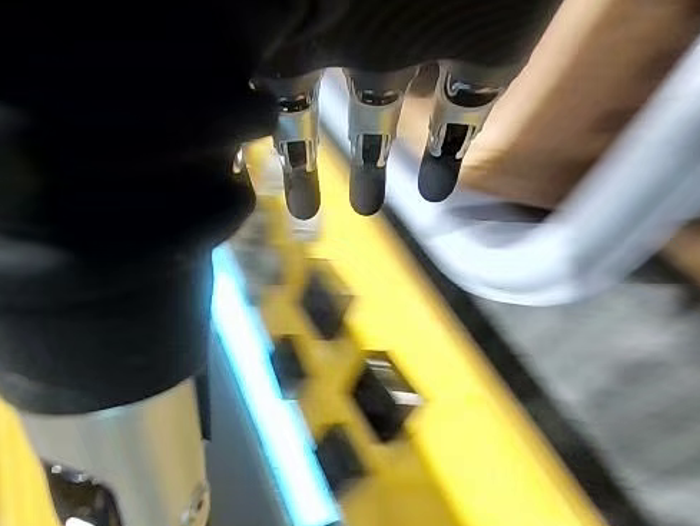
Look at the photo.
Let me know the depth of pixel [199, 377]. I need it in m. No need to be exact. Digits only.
0.08
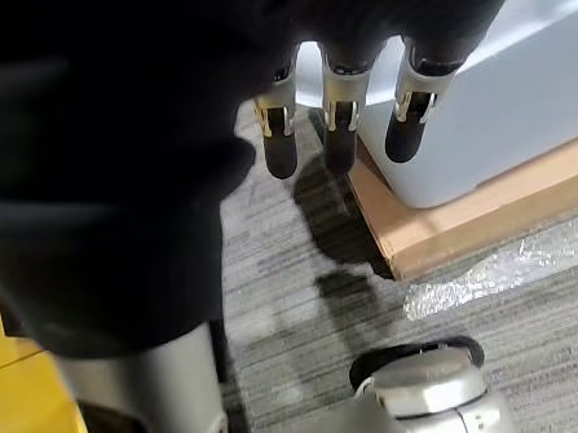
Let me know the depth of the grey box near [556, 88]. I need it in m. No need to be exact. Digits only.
0.24
